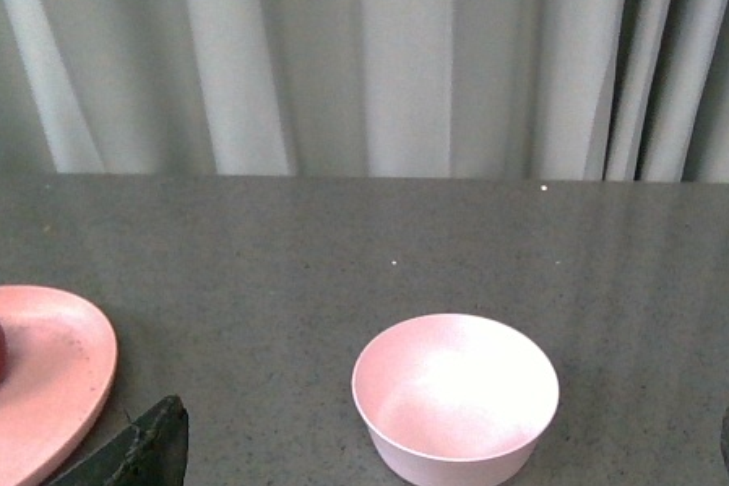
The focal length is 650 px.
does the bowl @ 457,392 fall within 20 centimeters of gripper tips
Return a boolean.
false
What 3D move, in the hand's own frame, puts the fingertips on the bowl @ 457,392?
2.8 centimeters to the right, 22.1 centimeters down, 26.1 centimeters forward
